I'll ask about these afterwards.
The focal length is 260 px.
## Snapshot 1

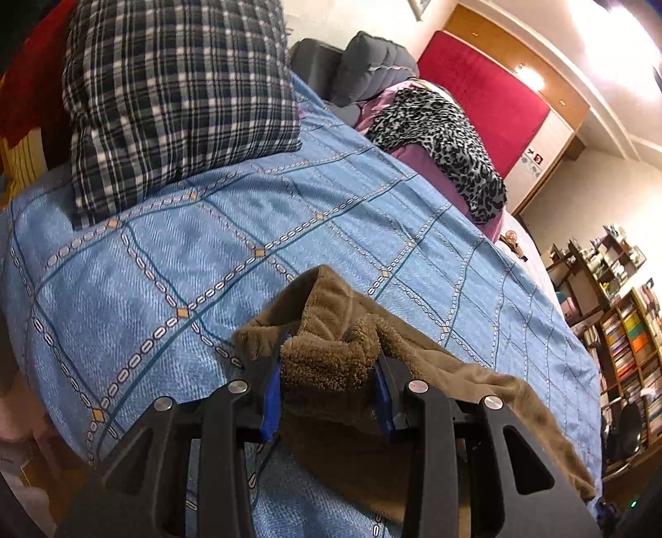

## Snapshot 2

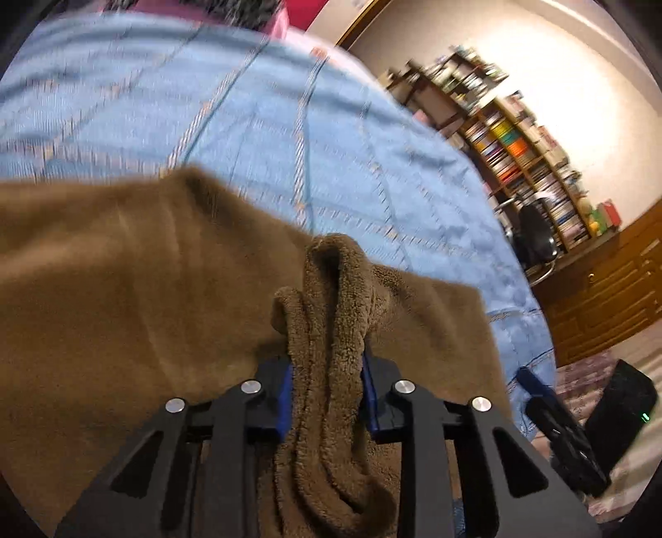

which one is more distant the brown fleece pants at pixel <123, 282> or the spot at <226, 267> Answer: spot at <226, 267>
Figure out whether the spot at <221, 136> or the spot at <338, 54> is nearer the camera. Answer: spot at <221, 136>
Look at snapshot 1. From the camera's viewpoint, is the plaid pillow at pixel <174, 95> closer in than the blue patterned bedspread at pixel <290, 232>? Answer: Yes.
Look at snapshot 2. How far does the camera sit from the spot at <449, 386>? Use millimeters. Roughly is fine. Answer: 175
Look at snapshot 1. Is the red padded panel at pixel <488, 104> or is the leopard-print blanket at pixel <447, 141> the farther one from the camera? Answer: red padded panel
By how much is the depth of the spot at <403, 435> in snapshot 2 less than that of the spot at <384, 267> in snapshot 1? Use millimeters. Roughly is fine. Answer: 325
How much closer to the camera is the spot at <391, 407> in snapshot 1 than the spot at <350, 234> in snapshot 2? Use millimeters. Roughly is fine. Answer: 199
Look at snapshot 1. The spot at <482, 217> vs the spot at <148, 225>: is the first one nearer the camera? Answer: No.
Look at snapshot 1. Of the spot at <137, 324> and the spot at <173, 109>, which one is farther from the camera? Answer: spot at <173, 109>
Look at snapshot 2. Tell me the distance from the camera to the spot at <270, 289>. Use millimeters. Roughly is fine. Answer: 155
